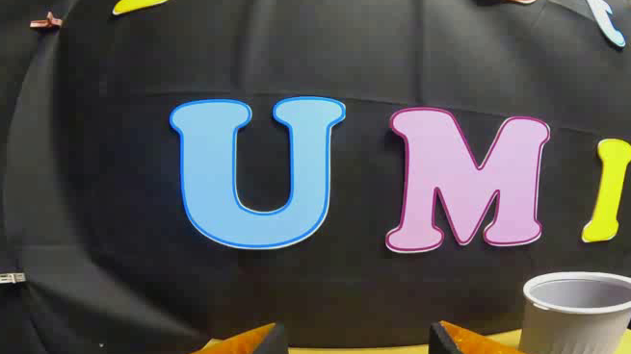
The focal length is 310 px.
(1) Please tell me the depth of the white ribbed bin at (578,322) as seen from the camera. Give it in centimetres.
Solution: Looks like 25.7 cm.
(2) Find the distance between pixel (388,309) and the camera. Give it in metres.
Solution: It's 0.565 m away.
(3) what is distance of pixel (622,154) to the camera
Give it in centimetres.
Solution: Pixel (622,154) sits about 48.3 cm away.
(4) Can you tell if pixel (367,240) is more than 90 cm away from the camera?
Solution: no
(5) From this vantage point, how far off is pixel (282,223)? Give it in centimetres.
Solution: It's roughly 52.8 cm from the lens.
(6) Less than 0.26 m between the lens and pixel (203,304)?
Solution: no
